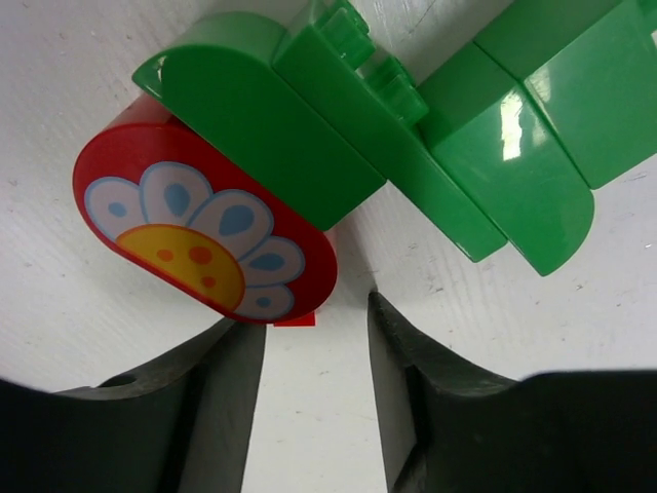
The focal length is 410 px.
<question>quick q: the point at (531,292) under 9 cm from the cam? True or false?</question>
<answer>false</answer>
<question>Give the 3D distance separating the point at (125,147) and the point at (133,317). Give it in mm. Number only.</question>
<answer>101</answer>
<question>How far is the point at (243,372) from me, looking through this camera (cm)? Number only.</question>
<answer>10.4</answer>
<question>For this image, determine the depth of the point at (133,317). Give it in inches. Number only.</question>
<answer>6.3</answer>
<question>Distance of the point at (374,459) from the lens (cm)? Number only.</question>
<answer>24.1</answer>
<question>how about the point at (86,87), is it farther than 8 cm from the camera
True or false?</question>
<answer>true</answer>
